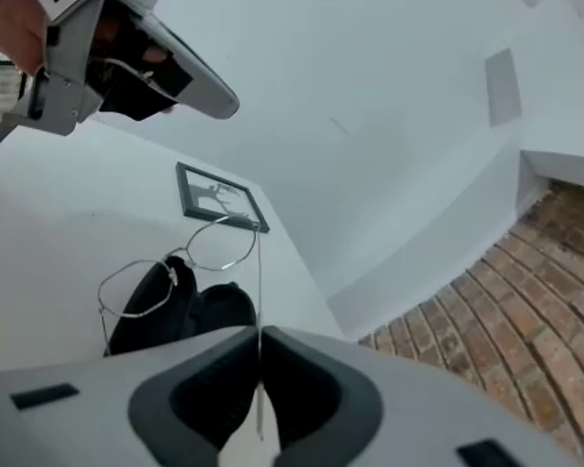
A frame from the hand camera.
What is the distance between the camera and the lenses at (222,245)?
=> 33 cm
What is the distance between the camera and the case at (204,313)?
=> 21 cm
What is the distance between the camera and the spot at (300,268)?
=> 46 cm
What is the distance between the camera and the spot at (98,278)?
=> 15 cm
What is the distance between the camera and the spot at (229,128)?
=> 67 cm
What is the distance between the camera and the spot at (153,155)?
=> 34 cm
